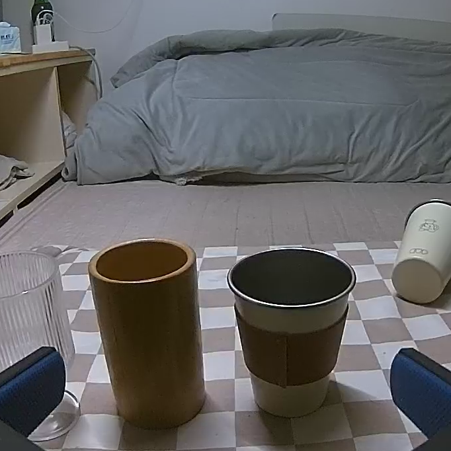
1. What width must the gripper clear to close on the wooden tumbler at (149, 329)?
6.6 centimeters.
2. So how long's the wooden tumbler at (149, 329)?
13.6 centimeters.
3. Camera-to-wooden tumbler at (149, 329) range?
30.1 centimeters.
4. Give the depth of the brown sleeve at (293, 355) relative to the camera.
30.8 centimeters.
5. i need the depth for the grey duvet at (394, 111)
115.1 centimeters.
